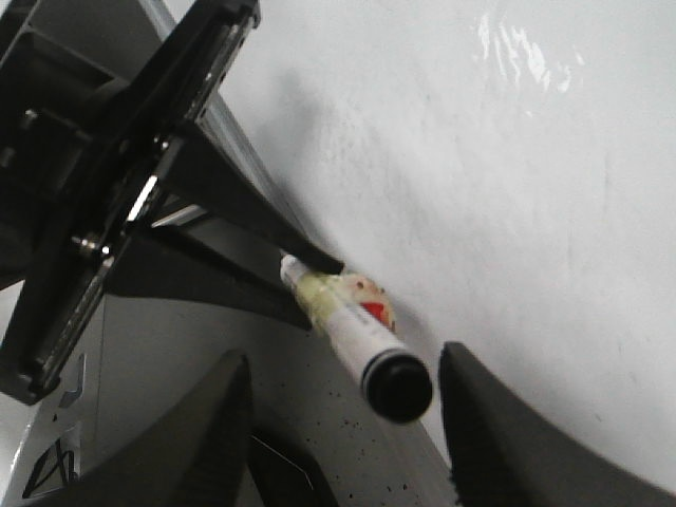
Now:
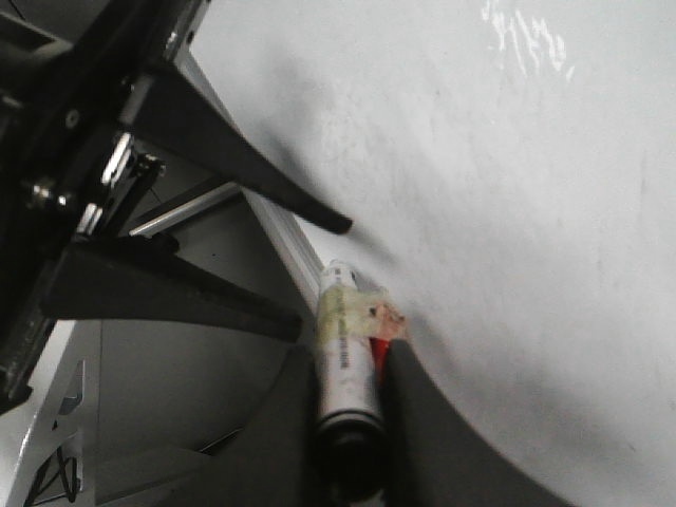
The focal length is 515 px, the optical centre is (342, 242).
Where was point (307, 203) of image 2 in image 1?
moved
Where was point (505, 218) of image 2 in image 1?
[487, 210]
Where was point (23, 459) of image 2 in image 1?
[23, 450]
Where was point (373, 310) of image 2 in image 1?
[360, 283]
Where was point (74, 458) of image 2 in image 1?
[72, 452]
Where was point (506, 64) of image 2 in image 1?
[489, 71]
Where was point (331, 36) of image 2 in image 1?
[331, 45]
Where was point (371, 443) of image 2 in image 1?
moved
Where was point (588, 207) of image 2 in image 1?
[561, 199]
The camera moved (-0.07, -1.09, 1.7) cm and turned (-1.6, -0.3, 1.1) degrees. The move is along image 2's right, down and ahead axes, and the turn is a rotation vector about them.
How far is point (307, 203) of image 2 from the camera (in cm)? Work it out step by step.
In image 1: it moved, so can't triangulate
Estimated depth ~ 17.1 cm
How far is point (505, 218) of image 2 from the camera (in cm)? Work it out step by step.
In image 1: (487, 210)
Lens distortion: small
With the camera's turn undone = (487, 210) rotated by (1.6, 0.3, -1.1) degrees = (489, 193)
Shift in y = 193 - 218 = -25 px
Pixels from centre = 193 - 242 = -49 px
Depth = (focal length * move down - pixels from centre * move ahead) / shift = (515 * (-1.09) - (-49) * 1.7) / (-25) = (-561.35 - (-83.3)) / (-25) = -478.05 / (-25) = 19.1 cm
